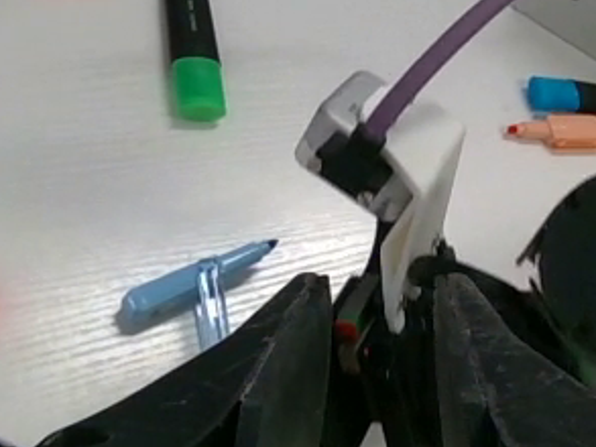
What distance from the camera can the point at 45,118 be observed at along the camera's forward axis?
1.359 feet

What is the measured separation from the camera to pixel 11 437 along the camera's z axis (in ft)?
1.139

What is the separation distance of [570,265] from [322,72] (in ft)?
1.036

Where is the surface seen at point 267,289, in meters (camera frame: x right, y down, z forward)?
(-0.014, 0.033, 0.412)

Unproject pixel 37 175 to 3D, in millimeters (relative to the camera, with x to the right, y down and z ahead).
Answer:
(-123, -23, 400)

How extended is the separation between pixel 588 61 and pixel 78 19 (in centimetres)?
36.1

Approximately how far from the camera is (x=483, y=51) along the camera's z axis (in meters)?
0.541

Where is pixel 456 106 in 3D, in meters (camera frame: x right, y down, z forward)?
(0.104, -0.077, 0.511)

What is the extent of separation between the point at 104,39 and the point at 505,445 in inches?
16.36

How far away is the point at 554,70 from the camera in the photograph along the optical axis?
0.559 metres

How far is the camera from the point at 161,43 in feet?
1.497

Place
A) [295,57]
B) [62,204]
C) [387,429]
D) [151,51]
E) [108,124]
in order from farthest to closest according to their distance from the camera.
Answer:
[295,57], [151,51], [108,124], [62,204], [387,429]

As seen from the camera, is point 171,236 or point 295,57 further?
point 295,57

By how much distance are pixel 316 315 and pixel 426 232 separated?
5.38 inches

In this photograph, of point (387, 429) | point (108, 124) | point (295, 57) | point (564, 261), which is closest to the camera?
point (564, 261)

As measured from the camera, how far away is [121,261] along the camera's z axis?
0.395m

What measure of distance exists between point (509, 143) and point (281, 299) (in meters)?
0.413

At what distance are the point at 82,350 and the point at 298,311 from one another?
0.892ft

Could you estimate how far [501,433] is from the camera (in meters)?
0.072

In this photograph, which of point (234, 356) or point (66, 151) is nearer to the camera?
point (234, 356)

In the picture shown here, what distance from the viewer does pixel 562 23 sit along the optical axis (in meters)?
0.565

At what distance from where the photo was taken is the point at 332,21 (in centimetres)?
50.7

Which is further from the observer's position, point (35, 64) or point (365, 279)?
point (35, 64)
